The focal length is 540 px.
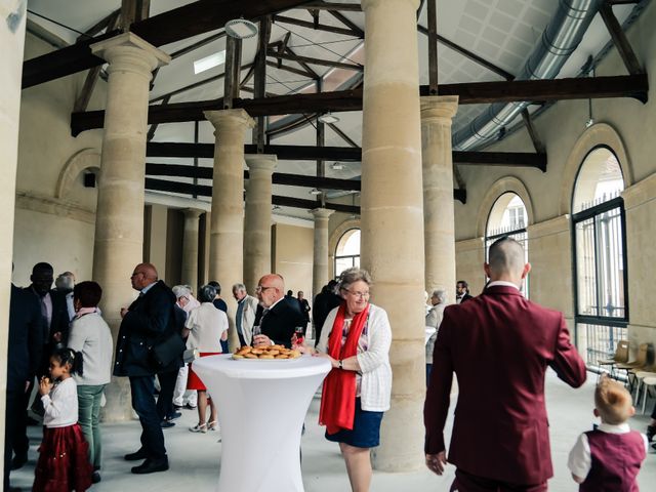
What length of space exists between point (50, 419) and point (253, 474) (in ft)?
4.96

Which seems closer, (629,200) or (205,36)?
(629,200)

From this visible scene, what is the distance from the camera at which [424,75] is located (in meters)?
13.8

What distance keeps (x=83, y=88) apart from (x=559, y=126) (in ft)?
34.5

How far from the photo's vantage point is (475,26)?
36.3 feet

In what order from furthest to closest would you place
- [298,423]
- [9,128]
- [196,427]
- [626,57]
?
1. [626,57]
2. [196,427]
3. [298,423]
4. [9,128]

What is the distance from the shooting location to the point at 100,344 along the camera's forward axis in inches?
162

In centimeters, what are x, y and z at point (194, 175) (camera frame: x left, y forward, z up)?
(359, 1437, 188)

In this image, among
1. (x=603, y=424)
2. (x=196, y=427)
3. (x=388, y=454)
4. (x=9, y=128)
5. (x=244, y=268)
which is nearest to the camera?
(x=9, y=128)

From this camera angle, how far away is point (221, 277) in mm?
9711

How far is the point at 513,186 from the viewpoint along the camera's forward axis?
14625 mm

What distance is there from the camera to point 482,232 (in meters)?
16.2

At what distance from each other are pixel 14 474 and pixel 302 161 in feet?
54.9

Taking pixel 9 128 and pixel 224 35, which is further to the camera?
pixel 224 35

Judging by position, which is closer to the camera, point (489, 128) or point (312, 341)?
point (489, 128)

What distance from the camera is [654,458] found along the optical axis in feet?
16.1

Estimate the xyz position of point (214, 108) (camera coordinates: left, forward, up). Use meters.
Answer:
(2.09, 9.88, 2.54)

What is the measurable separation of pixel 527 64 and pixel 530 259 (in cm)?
552

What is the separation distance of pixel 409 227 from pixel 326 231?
15.1 m

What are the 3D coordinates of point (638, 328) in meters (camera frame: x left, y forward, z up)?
(-5.15, 8.90, -1.37)

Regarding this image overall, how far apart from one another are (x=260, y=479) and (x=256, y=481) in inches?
1.1

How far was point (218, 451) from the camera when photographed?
4996mm

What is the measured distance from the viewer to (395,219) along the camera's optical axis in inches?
178
